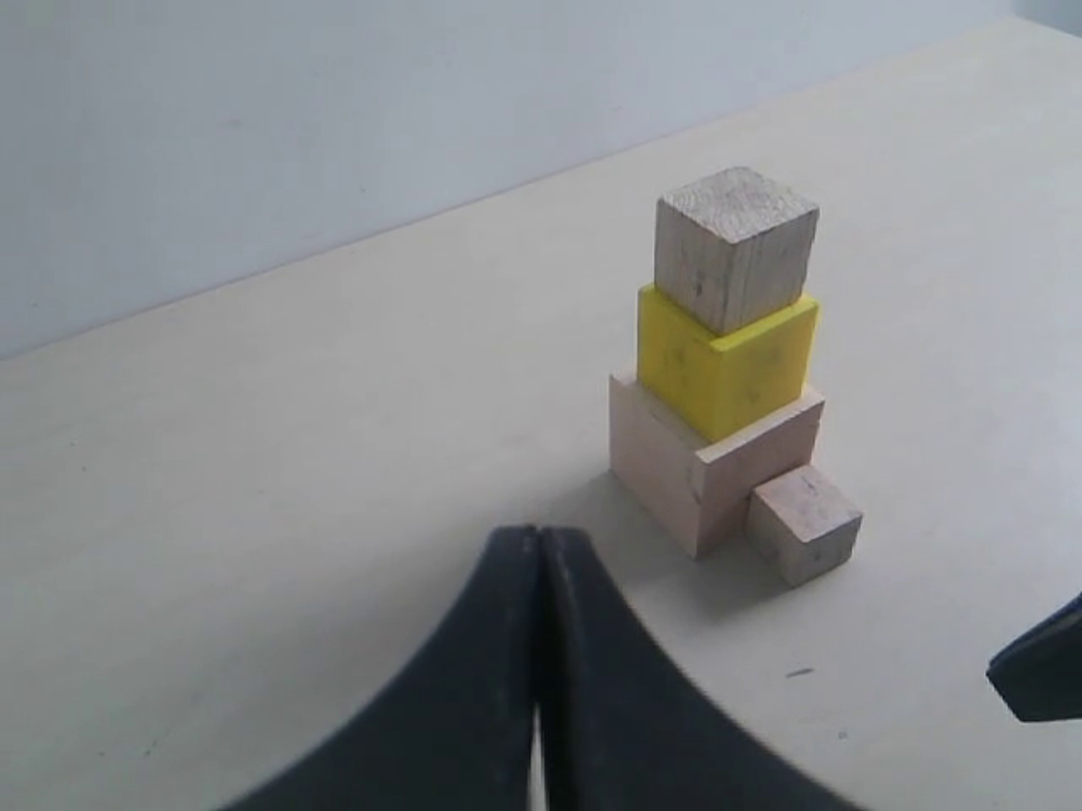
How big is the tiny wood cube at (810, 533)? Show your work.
Actual span ≈ 5.7 cm
Edges: (766, 484), (839, 564)
Span in pixels = √((839 − 766)² + (564 − 484)²) = 108 px
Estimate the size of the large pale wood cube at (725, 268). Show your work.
Actual span ≈ 7.3 cm
Edges: (712, 330), (747, 169)
Span in pixels = √((747 − 712)² + (330 − 169)²) = 165 px
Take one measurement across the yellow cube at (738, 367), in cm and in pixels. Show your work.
Actual span ≈ 8.1 cm
Edges: (638, 360), (805, 372)
Span in pixels = √((805 − 638)² + (372 − 360)²) = 167 px
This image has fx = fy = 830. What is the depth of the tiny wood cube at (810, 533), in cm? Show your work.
Depth = focal length × actual span ÷ span in pixels = 830 × 5.7 ÷ 108 = 43.8 cm
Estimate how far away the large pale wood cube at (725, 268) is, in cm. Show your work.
Depth = focal length × actual span ÷ span in pixels = 830 × 7.3 ÷ 165 = 36.7 cm
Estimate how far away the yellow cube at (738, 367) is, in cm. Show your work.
Depth = focal length × actual span ÷ span in pixels = 830 × 8.1 ÷ 167 = 40.3 cm
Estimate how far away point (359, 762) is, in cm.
6.3
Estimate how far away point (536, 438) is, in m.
0.53
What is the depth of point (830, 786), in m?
0.36
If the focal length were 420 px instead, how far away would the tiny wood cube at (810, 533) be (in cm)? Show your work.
Depth = focal length × actual span ÷ span in pixels = 420 × 5.7 ÷ 108 = 22.2 cm
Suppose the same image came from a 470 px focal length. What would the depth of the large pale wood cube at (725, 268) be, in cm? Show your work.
Depth = focal length × actual span ÷ span in pixels = 470 × 7.3 ÷ 165 = 20.8 cm
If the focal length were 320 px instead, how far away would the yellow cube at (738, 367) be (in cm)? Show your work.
Depth = focal length × actual span ÷ span in pixels = 320 × 8.1 ÷ 167 = 15.5 cm
